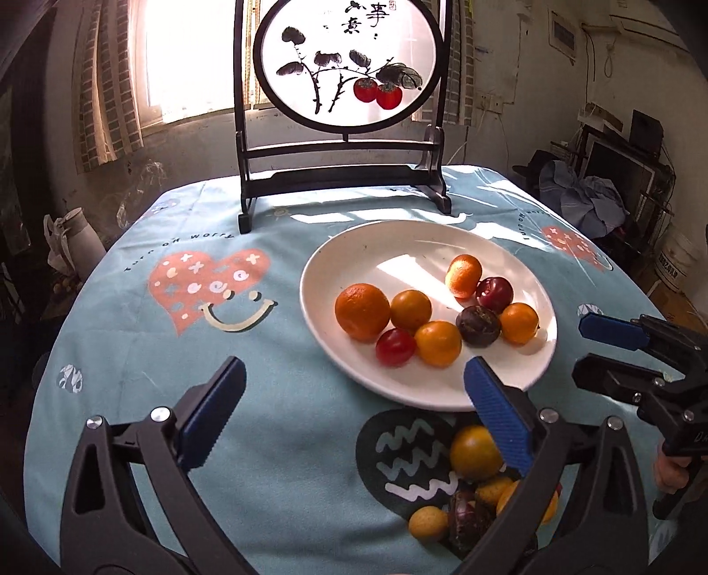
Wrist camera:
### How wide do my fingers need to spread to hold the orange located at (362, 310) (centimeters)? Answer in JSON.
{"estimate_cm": 4.4}

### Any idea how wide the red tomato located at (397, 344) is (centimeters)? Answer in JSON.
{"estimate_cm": 3.1}

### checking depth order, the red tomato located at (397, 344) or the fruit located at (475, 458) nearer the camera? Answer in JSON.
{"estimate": "fruit"}

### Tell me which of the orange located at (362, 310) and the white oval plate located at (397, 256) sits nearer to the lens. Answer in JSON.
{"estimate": "orange"}

